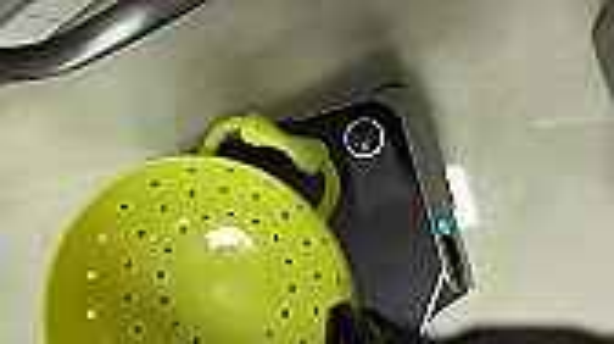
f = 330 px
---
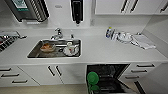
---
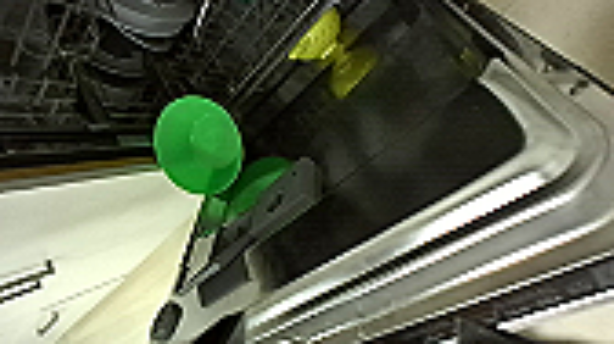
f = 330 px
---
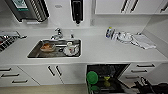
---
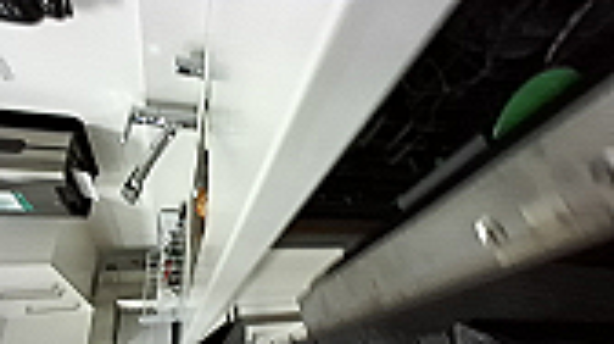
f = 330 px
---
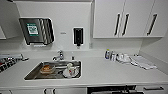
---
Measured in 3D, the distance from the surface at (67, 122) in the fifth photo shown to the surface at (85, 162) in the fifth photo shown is 162 millimetres.
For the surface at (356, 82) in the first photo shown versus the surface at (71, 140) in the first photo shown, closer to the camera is the surface at (356, 82) in the first photo shown.
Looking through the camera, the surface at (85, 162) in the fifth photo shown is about 1101 millimetres away.
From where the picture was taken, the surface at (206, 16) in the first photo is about 845 millimetres away.
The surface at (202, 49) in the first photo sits 865 millimetres from the camera.
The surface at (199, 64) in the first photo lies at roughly 876 millimetres from the camera.
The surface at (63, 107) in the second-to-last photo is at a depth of 950 millimetres.
